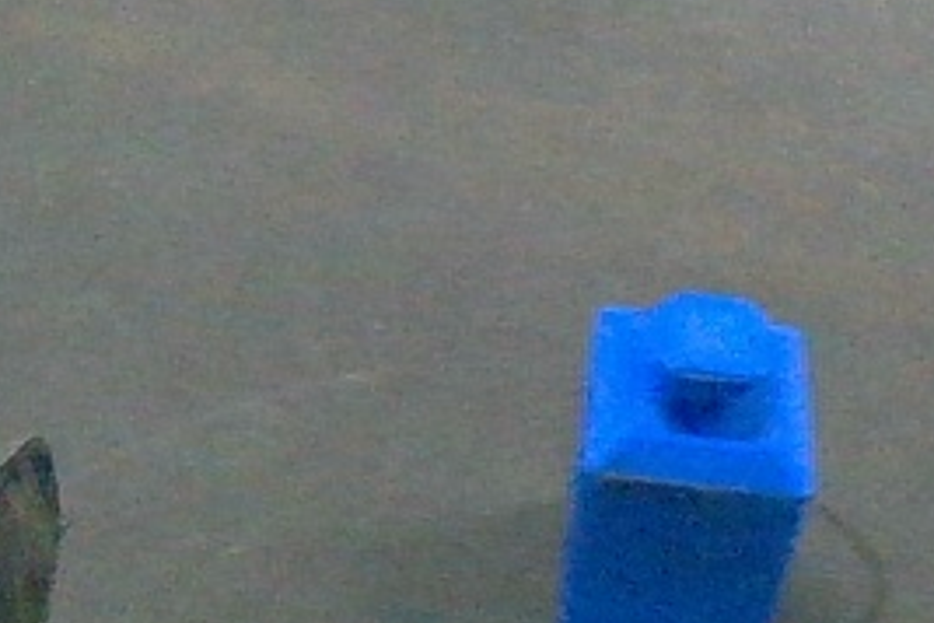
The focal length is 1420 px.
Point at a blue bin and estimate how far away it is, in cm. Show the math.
Location: (690, 481)
Edges: (577, 468), (810, 498)
Size in the image = sqrt((810 - 577)**2 + (498 - 468)**2) = 235 px
Real size ~ 4.5 cm
Depth = focal length * real size / size in the image = 1420 * 4.5 / 235 = 27.2 cm
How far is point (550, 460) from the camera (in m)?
0.36
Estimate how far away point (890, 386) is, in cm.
39.0
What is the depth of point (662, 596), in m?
0.30
